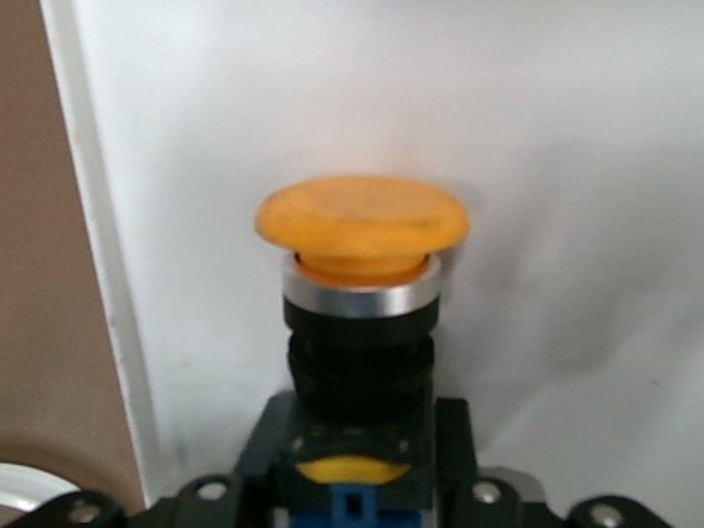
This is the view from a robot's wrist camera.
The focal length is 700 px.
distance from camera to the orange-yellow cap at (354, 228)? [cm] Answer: 13.1 cm.
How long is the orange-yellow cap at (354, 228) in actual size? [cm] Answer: 4.1 cm.
